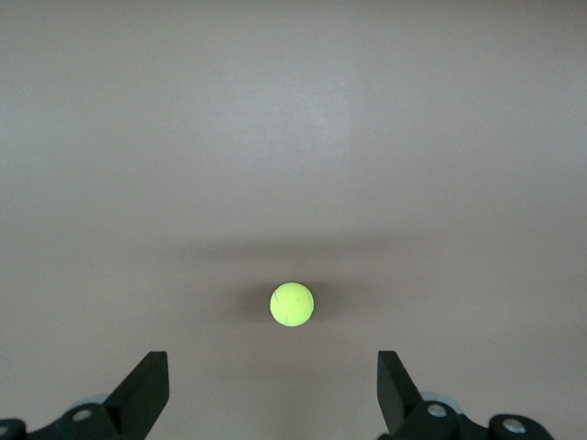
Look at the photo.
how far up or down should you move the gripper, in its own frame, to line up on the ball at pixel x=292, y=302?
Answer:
Down by 3.1 in
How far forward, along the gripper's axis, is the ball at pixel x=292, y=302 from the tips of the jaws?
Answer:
About 13.1 in
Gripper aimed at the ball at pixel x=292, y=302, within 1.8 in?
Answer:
Nope
